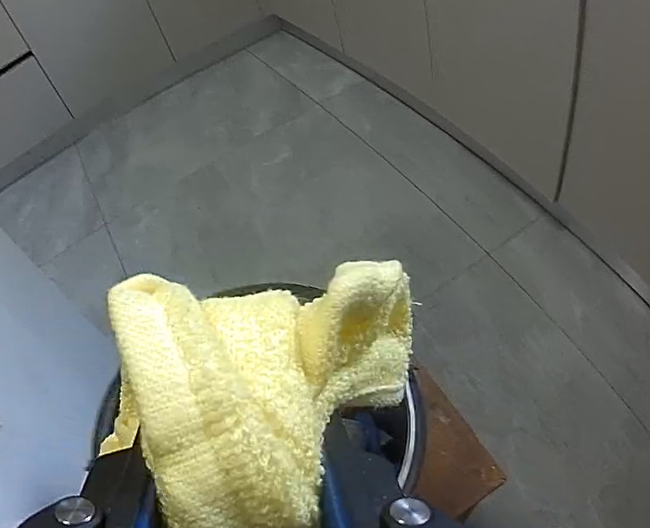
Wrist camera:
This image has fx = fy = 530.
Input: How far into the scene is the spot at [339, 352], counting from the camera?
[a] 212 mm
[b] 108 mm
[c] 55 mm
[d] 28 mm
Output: [b] 108 mm
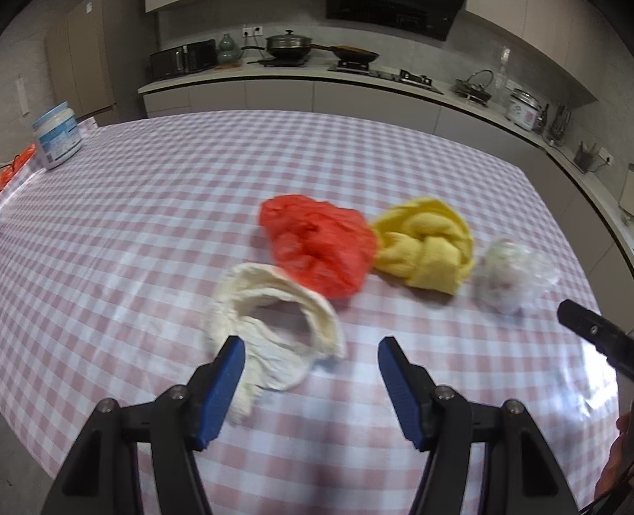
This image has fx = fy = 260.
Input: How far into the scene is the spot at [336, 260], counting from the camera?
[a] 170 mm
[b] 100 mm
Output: [a] 170 mm
